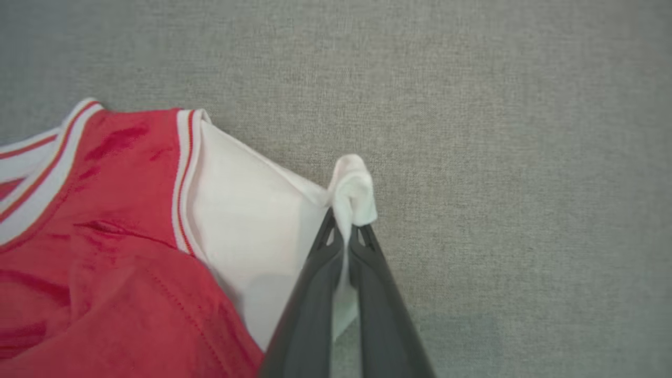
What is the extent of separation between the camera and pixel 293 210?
4.99 inches

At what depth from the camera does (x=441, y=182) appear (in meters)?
0.14

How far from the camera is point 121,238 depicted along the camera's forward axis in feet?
0.40

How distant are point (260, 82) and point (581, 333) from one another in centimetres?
23.2

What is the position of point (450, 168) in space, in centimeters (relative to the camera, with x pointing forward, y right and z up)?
(14.4, 6.5, 1.1)

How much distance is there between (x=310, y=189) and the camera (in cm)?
12.8

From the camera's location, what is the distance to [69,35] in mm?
153

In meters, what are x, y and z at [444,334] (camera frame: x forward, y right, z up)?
(0.135, 0.058, -0.078)

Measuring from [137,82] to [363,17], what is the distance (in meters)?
0.14

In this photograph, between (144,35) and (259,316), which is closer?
(259,316)

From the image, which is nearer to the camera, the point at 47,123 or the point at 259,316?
the point at 259,316

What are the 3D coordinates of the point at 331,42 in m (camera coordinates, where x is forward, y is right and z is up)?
(0.152, -0.002, 0.087)

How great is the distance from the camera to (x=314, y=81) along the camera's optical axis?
148 mm

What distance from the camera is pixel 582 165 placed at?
0.15 meters

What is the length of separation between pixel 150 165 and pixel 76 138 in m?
0.04

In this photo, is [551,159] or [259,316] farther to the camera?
[551,159]

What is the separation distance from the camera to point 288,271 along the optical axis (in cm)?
12.5

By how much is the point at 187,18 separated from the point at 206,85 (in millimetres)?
49

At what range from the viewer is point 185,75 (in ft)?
0.49

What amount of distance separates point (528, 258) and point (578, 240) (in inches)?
1.33

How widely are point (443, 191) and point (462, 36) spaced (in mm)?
98
